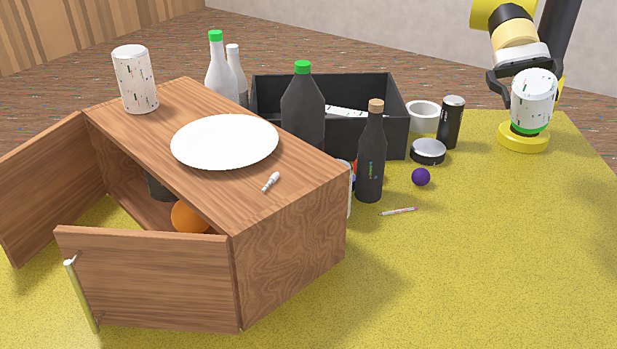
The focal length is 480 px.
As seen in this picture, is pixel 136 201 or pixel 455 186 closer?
pixel 136 201

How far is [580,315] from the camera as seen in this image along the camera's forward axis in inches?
31.44

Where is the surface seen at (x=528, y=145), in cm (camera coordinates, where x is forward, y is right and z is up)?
(118.5, 54.8, 7.2)

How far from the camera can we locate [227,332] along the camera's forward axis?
0.76 m

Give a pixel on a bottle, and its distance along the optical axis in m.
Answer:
[371, 155], 0.969 m

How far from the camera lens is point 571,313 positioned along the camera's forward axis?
804mm

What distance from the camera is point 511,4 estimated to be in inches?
32.54

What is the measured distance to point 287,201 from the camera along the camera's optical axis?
715 millimetres

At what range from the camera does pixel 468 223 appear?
988mm

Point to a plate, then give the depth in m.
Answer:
[224,142], 0.845 m

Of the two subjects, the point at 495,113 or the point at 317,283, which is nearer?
the point at 317,283

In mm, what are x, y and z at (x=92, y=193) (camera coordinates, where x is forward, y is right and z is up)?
(1022, -463, -41)

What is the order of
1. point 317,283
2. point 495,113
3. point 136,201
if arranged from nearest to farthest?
point 317,283
point 136,201
point 495,113

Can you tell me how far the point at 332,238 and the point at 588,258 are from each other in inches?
19.52

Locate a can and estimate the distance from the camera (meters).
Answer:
[135, 78], 0.886 meters

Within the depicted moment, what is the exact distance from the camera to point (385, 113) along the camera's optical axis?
4.486 feet

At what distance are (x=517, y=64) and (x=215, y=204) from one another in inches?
21.38

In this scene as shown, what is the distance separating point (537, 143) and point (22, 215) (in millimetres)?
1142

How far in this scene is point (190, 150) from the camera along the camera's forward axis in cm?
81.4

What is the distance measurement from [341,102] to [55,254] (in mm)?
815
